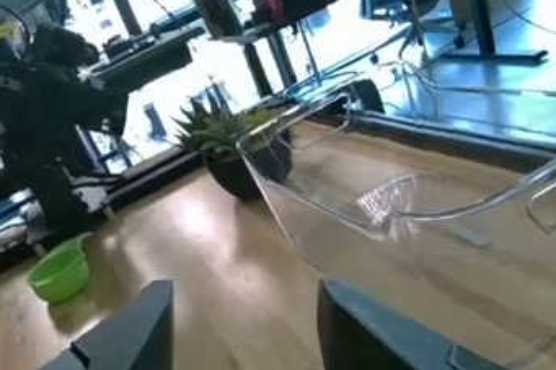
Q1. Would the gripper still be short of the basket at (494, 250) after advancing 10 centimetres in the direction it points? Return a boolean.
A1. true

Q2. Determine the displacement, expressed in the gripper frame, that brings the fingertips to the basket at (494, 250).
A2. 18.8 centimetres right, 9.6 centimetres down, 23.2 centimetres forward

